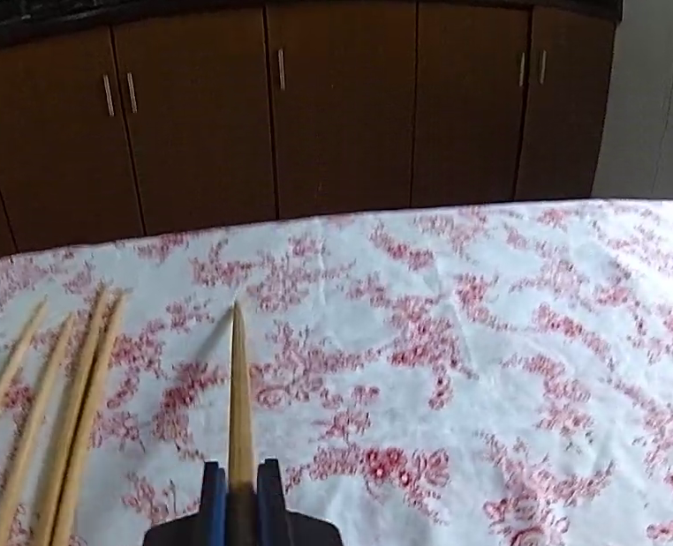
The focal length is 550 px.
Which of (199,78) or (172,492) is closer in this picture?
(172,492)

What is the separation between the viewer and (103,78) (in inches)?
47.79

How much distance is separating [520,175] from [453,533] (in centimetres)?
170.5

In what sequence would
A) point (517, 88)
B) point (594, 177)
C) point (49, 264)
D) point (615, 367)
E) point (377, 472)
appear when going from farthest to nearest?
point (594, 177) → point (517, 88) → point (49, 264) → point (615, 367) → point (377, 472)

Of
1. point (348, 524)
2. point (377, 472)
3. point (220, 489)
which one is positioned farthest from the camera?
point (377, 472)

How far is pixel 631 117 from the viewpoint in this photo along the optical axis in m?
1.598

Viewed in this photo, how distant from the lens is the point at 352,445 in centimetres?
24.0

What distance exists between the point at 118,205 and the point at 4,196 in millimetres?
325

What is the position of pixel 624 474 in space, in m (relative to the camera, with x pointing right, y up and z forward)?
(0.146, -0.091, 0.227)

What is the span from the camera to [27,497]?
19.8 centimetres

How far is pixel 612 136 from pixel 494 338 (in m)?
1.746

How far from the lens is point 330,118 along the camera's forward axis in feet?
4.806

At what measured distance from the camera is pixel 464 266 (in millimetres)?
382

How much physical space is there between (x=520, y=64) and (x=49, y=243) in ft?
4.904

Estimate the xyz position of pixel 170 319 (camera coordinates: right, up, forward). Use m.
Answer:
(-0.099, -0.027, 0.314)

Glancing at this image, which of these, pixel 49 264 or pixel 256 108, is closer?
pixel 49 264

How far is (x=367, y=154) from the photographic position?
61.29 inches

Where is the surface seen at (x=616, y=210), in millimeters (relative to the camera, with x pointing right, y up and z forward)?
(284, 70, 495)

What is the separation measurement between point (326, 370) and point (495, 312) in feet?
0.400

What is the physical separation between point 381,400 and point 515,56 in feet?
5.046

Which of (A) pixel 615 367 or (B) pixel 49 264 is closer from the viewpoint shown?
(A) pixel 615 367

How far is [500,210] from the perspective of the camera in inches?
18.50

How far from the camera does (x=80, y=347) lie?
0.946 feet
